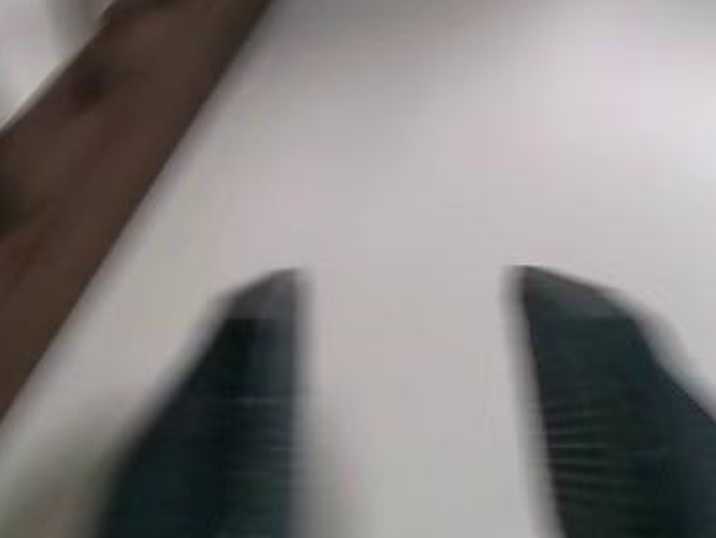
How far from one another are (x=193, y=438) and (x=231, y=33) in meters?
0.154

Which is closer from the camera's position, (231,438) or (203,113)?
(231,438)

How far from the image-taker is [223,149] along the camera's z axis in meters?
0.191

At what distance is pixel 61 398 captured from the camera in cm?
14.6

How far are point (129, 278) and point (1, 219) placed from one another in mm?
40

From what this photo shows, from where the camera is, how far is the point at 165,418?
0.238 feet

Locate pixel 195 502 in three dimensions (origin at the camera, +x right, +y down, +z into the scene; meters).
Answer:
(-0.013, 0.019, 0.064)

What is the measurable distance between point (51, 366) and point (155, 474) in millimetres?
92

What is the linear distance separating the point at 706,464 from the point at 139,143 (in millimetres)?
132

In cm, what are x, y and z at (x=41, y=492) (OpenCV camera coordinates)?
(-5.4, 3.8, 13.5)

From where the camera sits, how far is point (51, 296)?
5.85 inches

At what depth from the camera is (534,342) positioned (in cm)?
8.9

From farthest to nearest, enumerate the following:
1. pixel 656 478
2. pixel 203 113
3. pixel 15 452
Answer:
pixel 203 113 → pixel 15 452 → pixel 656 478

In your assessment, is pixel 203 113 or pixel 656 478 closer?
pixel 656 478

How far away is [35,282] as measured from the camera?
136mm

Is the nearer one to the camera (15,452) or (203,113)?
(15,452)

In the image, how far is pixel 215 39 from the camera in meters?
0.192

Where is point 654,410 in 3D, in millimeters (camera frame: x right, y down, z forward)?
(26, 12, 70)

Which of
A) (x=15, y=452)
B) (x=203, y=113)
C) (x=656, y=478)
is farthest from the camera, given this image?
(x=203, y=113)

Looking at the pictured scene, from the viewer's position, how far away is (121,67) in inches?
6.50

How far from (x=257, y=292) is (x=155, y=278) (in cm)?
7.9

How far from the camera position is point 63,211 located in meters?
0.139

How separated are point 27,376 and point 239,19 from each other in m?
0.108
